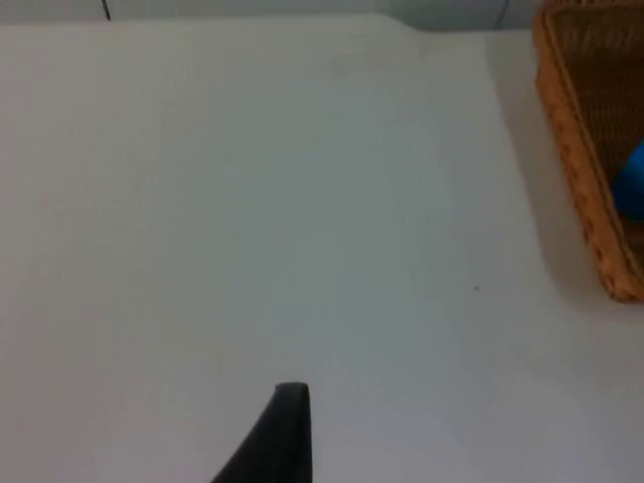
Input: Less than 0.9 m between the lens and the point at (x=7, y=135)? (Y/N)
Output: Y
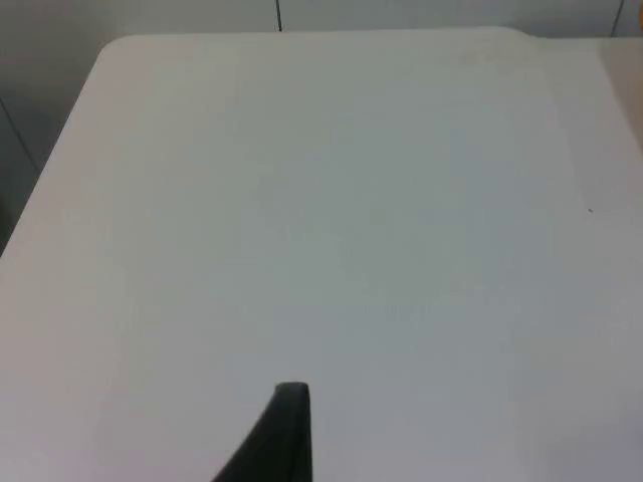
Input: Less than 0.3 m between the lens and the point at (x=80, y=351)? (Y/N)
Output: N
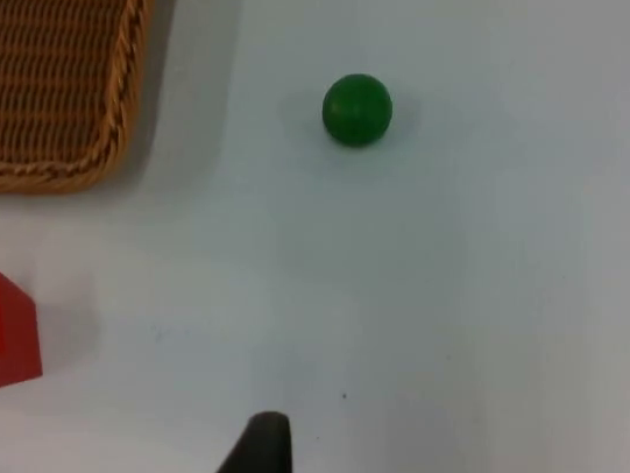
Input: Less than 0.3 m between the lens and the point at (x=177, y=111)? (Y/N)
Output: N
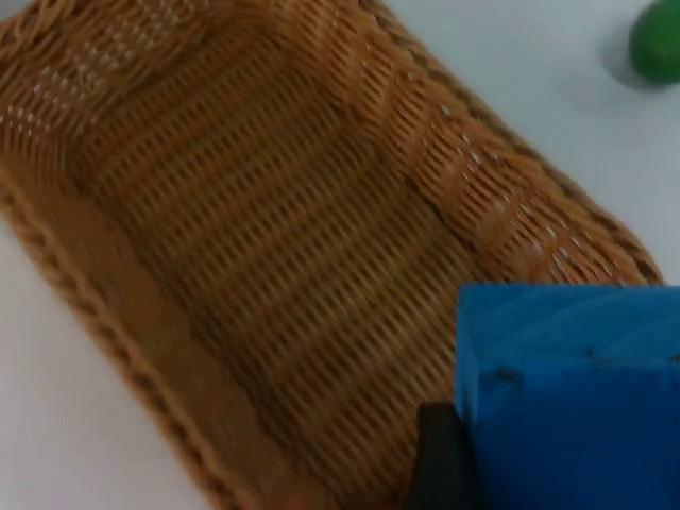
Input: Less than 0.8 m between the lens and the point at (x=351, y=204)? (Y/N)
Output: Y
